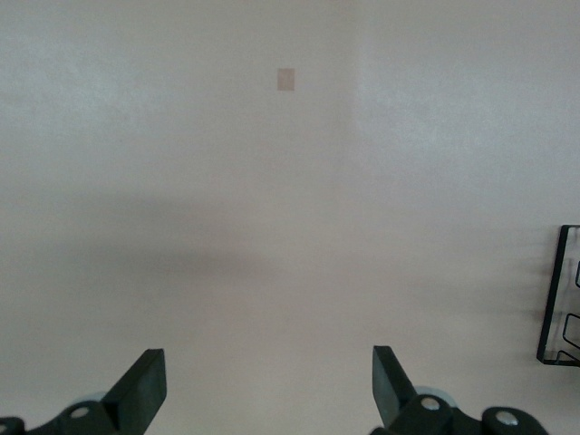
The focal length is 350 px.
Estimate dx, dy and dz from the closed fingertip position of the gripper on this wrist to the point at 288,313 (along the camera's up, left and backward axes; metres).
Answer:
(-0.081, -0.004, -0.386)

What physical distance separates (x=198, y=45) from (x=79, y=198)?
281 millimetres

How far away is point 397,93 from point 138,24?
1.204ft

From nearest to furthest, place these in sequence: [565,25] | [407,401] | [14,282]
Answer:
[407,401], [565,25], [14,282]

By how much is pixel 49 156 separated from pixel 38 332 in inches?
11.09

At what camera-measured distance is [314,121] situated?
19.52 inches

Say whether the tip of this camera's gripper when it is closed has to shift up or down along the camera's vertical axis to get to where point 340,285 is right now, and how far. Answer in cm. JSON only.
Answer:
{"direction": "down", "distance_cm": 3.7}

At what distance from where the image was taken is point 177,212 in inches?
20.47

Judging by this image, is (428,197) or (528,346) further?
(528,346)

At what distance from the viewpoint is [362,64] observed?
1.579 feet

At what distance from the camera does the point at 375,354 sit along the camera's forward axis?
0.144 m

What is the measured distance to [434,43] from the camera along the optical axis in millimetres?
476

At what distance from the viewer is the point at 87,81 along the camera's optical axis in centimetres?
48.5

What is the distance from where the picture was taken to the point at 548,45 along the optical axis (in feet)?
1.563

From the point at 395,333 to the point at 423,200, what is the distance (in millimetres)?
214

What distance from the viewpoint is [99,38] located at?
1.558 feet

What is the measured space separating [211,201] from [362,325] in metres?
0.303

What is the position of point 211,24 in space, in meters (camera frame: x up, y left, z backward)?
(0.266, 0.110, -0.472)

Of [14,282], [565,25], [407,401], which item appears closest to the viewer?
[407,401]

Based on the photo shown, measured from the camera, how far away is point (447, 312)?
55.0 centimetres

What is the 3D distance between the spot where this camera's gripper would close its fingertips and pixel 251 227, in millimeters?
368

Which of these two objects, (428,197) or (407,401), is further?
(428,197)

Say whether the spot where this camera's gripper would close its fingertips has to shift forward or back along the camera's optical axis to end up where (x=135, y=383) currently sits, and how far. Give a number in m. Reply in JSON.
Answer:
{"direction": "back", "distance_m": 0.042}

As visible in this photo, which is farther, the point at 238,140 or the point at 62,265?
the point at 62,265

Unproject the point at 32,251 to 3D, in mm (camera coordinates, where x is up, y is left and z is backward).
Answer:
(-46, 398, -531)

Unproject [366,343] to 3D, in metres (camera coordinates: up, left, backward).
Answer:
(-0.194, -0.118, -0.560)

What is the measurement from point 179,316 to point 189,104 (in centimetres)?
32.1
